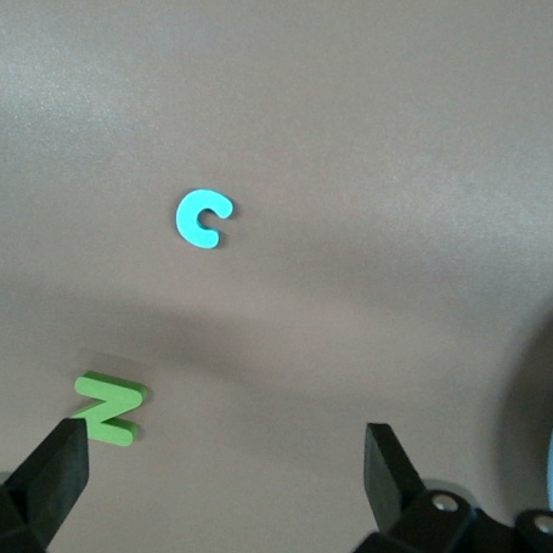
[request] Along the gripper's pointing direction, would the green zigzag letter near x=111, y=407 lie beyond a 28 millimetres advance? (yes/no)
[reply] yes
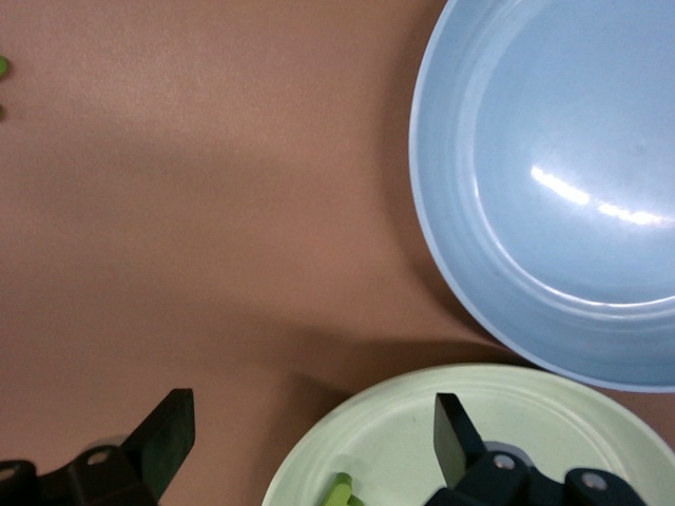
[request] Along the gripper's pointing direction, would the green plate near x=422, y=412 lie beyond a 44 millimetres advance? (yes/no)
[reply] no
